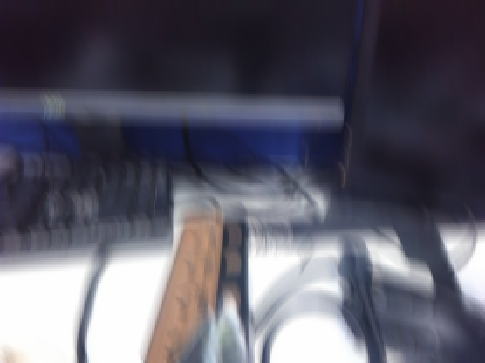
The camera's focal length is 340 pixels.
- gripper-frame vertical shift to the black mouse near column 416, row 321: down: 5.6 inches
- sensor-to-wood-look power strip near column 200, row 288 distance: 11.0 inches
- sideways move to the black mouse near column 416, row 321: right: 5.2 inches
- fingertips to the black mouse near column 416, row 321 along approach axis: 4.2 inches
